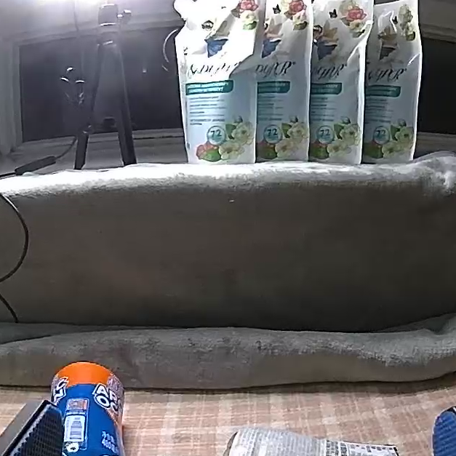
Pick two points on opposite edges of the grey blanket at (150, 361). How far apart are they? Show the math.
Physical size ~ 5.6 cm
Endpoints: (149, 329), (151, 388)
Size in pixels = sqrt((151 - 149)**2 + (388 - 329)**2) = 59 px
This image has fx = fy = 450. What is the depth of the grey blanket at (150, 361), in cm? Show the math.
Depth = focal length * physical size / size in pixels = 450 * 5.6 / 59 = 42.7 cm
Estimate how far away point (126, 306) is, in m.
0.432
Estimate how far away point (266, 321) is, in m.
0.445
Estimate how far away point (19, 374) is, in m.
0.401
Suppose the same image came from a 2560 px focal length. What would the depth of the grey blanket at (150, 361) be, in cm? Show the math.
Depth = focal length * physical size / size in pixels = 2560 * 5.6 / 59 = 243.0 cm
